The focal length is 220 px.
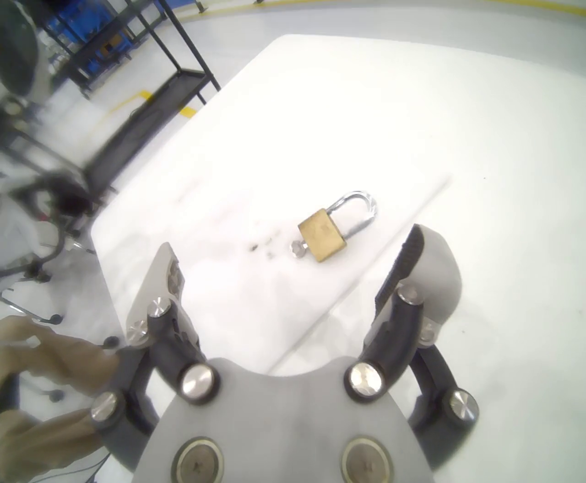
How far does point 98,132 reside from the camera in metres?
2.227

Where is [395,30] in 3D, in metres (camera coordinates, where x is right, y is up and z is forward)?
(0.671, 1.258, 1.290)

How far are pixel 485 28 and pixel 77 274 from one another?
2.844 metres

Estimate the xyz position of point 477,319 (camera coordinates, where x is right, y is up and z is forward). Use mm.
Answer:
(147, -68, 162)

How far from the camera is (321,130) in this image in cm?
30.3

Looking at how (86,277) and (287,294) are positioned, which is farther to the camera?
(86,277)

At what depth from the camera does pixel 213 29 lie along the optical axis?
2437 millimetres

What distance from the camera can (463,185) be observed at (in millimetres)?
207

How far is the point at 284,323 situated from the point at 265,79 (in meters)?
0.427

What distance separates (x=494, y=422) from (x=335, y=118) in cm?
34.4

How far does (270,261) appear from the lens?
0.806 feet

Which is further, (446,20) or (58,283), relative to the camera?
(58,283)

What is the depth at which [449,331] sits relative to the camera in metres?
0.166

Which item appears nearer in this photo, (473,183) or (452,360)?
(452,360)

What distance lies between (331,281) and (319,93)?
0.291 meters

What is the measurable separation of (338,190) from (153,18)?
14.894 ft

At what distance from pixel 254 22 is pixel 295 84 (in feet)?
8.239

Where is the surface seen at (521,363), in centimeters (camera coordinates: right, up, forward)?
(16.7, -9.4, 14.1)

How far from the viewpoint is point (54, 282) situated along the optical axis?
1.503m

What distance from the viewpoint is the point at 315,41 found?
0.403 m

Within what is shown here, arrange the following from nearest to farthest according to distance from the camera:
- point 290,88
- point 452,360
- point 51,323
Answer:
point 452,360 < point 290,88 < point 51,323

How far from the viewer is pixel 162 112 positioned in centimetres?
98.7

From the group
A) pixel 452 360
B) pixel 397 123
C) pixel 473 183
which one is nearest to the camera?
pixel 452 360
